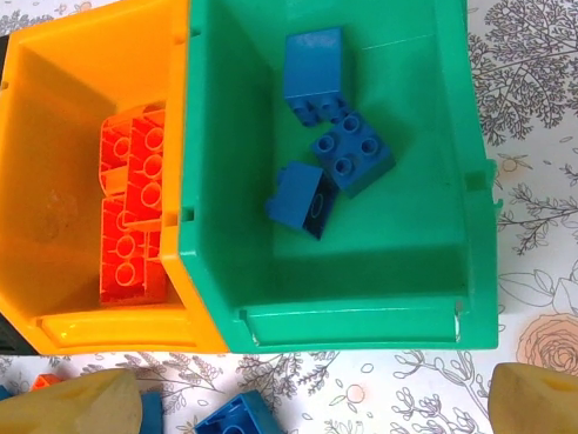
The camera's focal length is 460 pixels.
> Depth to point (x=397, y=82), please.
roughly 0.252 m
> Point (x=78, y=229) or point (x=559, y=286), which one's closer?
point (x=559, y=286)
> From where the camera stands, is point (x=237, y=373) or point (x=423, y=401) closer?
point (x=423, y=401)
> Checking: how far is point (x=576, y=31) from my camera right now?
roughly 0.226 m
> Is the gap between the camera and point (x=345, y=182) smaller than 0.31 m? (Y/N)
Y
> What's the as-the-crow-flies distance from point (x=78, y=229) to point (x=576, y=31)?
roughly 0.300 m
